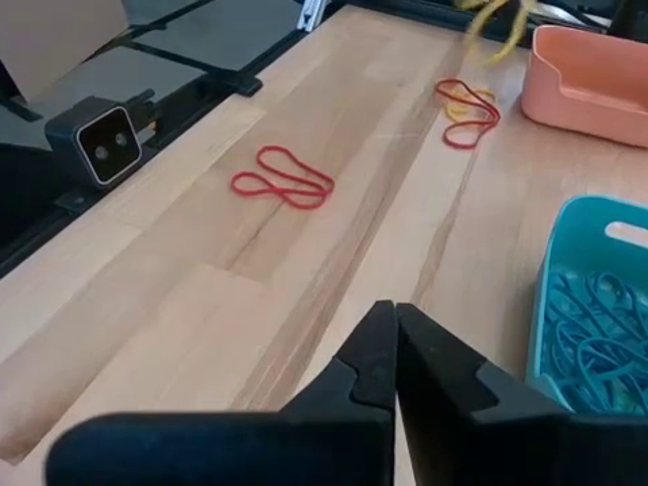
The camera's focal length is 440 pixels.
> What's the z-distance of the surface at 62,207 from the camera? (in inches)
about 12.1 in
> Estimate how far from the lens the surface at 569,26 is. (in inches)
about 21.5 in
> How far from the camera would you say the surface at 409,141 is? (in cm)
about 38.1 cm
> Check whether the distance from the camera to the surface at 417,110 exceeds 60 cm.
no
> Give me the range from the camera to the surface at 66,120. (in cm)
about 28.6 cm
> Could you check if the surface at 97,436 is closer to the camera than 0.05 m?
yes
